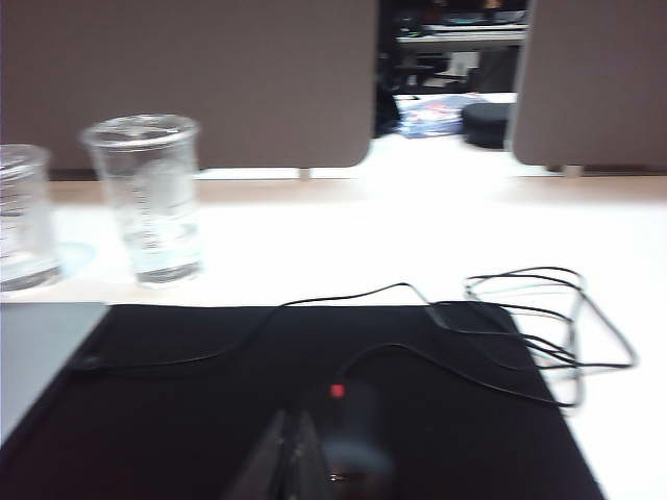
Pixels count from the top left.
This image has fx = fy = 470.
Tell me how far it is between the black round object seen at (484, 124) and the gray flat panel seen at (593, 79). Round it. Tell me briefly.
Just about 23 cm.
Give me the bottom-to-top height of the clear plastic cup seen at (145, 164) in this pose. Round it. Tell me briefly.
It's 15 cm tall.
